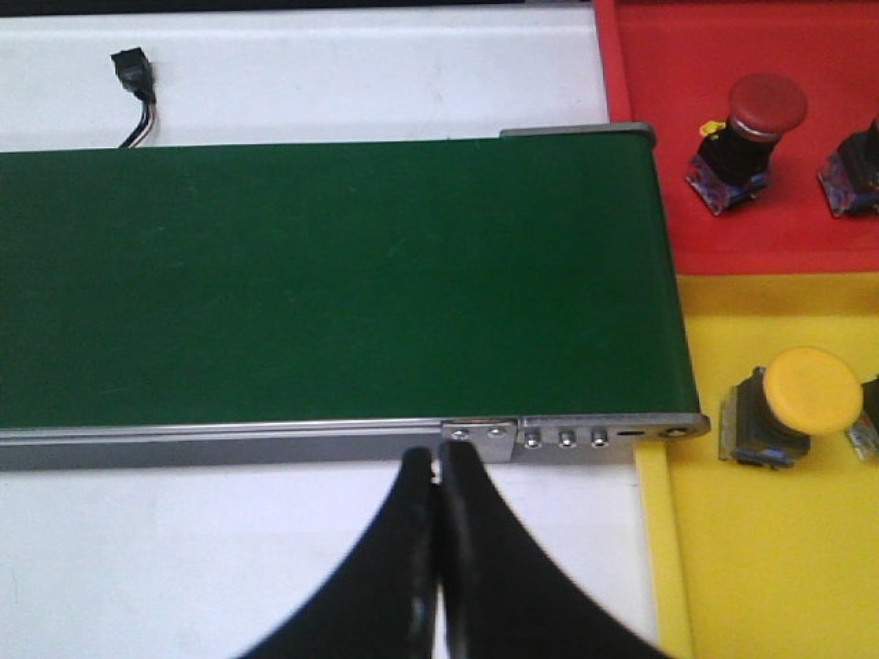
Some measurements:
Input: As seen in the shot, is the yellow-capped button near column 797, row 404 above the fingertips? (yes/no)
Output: Yes
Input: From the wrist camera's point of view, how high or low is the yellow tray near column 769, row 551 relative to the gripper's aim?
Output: 0.147 m down
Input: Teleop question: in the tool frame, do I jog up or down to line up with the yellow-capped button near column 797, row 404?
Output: Down
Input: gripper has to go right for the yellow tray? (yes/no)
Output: Yes
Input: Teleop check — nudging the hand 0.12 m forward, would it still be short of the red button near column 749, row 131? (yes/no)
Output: Yes
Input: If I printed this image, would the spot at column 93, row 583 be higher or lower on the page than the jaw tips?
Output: Lower
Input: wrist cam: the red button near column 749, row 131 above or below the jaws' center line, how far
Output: 0.036 m up
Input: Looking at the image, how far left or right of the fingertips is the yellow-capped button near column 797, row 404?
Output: 0.142 m to the right
